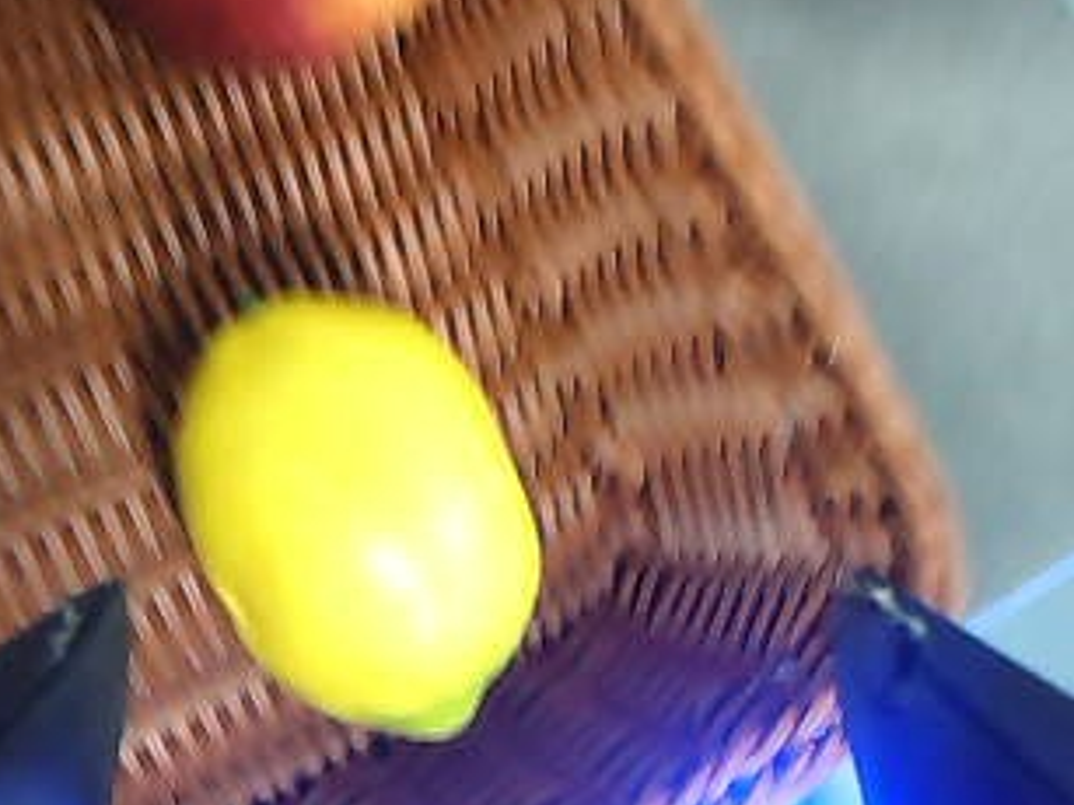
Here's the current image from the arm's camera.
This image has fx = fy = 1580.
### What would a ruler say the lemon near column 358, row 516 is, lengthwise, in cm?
Around 8.1 cm

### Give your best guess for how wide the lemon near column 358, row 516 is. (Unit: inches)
Around 2.2 in

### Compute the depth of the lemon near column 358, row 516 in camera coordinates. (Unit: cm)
Around 25.8 cm

